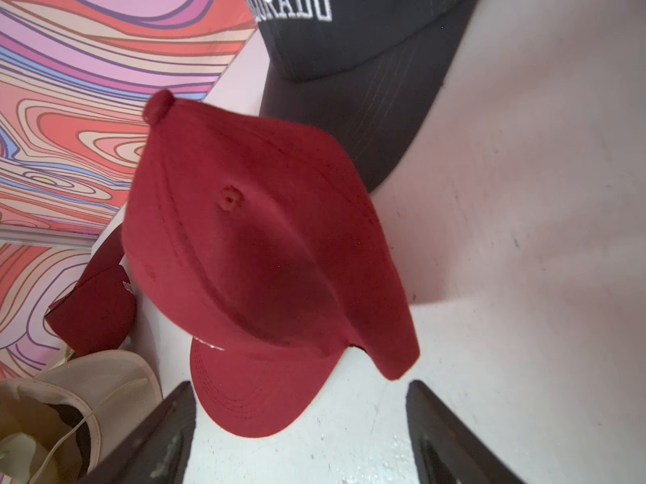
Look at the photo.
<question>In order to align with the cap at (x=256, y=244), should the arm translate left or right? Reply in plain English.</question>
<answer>With respect to the fingers, the cap at (x=256, y=244) is located on the left.</answer>
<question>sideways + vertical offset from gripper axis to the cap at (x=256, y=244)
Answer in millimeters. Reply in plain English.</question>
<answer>In the end effector's frame, pointing the fingers straight at the cap at (x=256, y=244) calls for a shift of 18mm to the left and 42mm up.</answer>
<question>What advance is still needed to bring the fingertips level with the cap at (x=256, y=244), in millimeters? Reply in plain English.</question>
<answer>The forward offset of the cap at (x=256, y=244) from the gripper's fingertips along the approach axis is 26mm.</answer>
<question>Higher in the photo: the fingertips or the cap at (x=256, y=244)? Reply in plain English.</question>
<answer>The cap at (x=256, y=244) is higher in the photo.</answer>
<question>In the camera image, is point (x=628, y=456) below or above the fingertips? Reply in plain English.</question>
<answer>Point (x=628, y=456) appears below the fingertips in the camera image.</answer>
